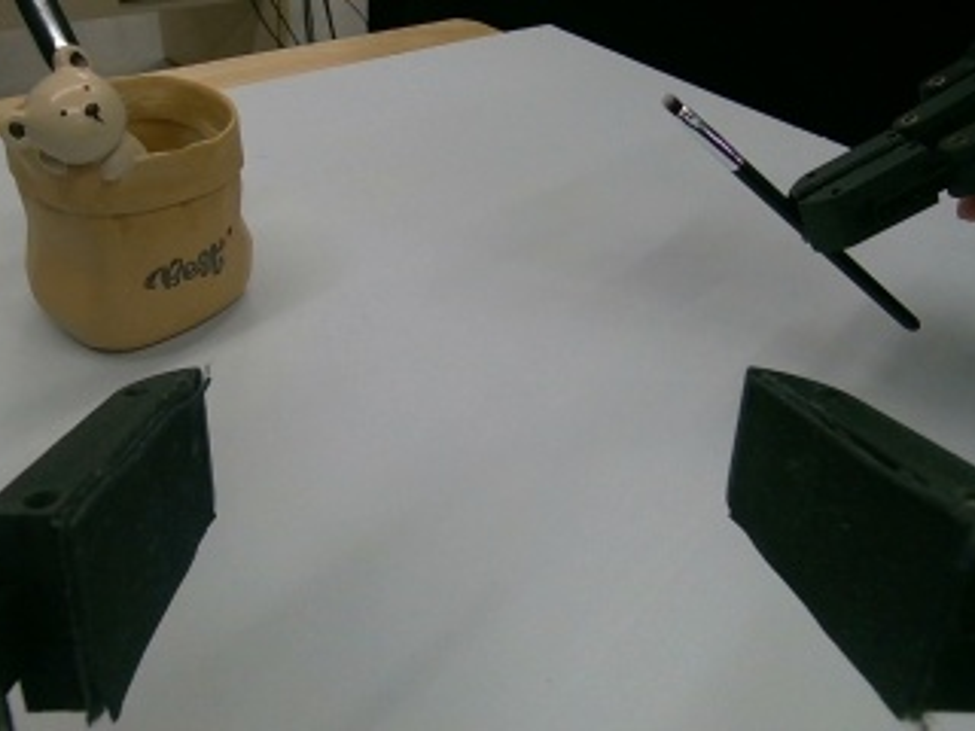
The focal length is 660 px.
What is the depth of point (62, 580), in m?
0.064
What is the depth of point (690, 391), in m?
0.276
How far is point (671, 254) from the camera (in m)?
0.354
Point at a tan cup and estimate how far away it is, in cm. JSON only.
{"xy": [138, 248], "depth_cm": 22.7}
